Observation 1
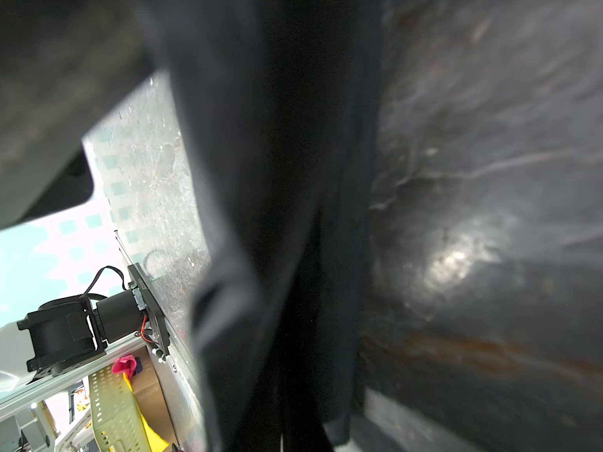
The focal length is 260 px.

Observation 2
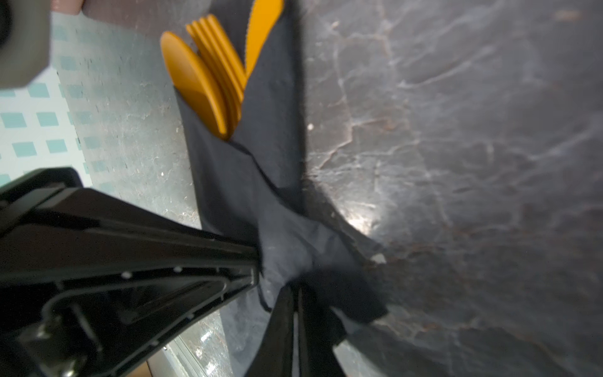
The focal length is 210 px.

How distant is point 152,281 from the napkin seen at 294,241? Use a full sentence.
The distance of the napkin seen at 294,241 from point 152,281 is about 2.1in.

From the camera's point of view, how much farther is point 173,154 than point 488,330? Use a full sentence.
The difference in camera distance, point 173,154 minus point 488,330, is 4.0in.

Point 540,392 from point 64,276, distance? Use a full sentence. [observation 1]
The distance of point 540,392 from point 64,276 is about 31.1in.

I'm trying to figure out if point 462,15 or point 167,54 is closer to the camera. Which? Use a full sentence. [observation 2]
Comparing point 462,15 and point 167,54, the smaller distance from the camera belongs to point 462,15.

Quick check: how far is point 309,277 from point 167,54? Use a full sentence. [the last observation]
The direct distance between point 309,277 and point 167,54 works out to 4.3in.

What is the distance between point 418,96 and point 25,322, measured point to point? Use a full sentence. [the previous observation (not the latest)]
The distance of point 418,96 from point 25,322 is about 17.3in.

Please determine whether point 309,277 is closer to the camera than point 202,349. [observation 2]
yes

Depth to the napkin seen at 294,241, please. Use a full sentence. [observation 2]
Measured from the camera, the napkin seen at 294,241 is 3.3in away.

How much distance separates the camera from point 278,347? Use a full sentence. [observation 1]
The camera is separated from point 278,347 by 3.6in.

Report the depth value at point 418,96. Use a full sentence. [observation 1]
The range from the camera to point 418,96 is 1.7in.

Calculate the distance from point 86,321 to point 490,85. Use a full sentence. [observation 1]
Point 490,85 lies at a distance from point 86,321 of about 17.7in.

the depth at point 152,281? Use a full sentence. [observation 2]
The distance from the camera to point 152,281 is 3.0in.

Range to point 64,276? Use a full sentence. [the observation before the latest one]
Point 64,276 lies at roughly 22.3in from the camera.

